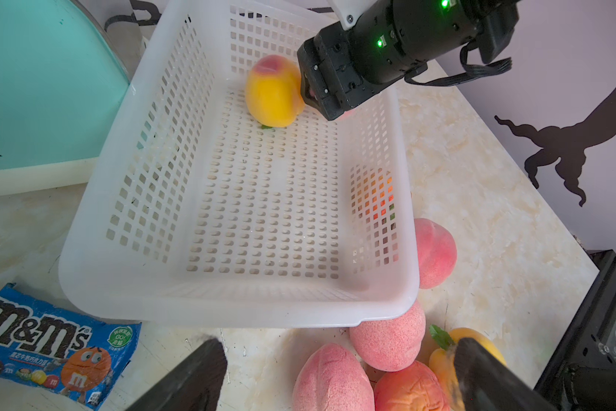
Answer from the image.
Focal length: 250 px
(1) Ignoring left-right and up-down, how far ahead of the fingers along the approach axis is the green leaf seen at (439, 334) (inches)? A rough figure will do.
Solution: 6
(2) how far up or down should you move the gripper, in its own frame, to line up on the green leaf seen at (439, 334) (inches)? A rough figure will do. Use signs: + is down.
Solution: 7
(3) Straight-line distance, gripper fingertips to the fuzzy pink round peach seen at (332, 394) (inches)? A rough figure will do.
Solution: 6
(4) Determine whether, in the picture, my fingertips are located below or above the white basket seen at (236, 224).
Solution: below
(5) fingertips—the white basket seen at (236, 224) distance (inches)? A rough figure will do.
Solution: 9
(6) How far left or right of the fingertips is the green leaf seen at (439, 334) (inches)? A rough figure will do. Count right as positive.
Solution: 5
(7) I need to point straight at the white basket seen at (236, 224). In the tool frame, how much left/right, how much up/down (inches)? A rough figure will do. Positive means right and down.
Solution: -5, 2
